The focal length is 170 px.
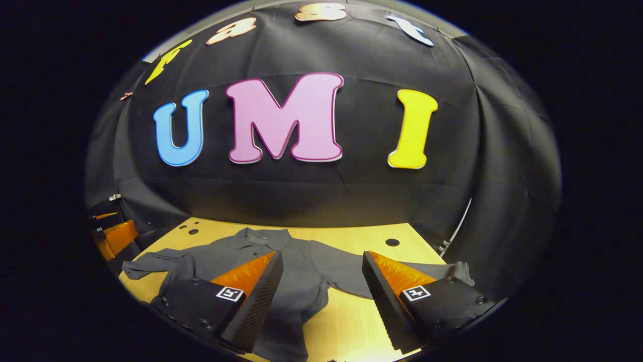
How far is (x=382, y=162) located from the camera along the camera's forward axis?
1.641 feet

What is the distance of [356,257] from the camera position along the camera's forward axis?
0.466 meters

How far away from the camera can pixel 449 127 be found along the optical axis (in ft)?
1.417

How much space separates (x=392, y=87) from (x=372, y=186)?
38.5 centimetres

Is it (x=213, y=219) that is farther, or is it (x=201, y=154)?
(x=213, y=219)

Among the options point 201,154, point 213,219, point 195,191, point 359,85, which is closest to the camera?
point 359,85

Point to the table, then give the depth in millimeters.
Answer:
(351, 235), 601 millimeters

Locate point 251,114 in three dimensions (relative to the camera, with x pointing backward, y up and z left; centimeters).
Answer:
(-39.9, 23.3, 20.8)

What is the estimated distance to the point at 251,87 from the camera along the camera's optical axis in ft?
1.171

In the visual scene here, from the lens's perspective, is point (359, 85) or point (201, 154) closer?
point (359, 85)

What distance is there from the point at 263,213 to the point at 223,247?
0.739 feet

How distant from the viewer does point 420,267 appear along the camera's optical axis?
36.6 cm

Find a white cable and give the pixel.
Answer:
(459, 221)

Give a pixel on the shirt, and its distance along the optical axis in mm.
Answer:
(296, 281), 345 mm

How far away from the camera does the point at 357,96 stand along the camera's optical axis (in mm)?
392

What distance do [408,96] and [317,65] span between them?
29.7 centimetres

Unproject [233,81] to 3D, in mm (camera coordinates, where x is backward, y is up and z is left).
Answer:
(-343, 362, 274)

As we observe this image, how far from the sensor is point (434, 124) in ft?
1.411

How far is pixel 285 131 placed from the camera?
1.423 ft

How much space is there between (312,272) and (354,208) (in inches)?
12.34
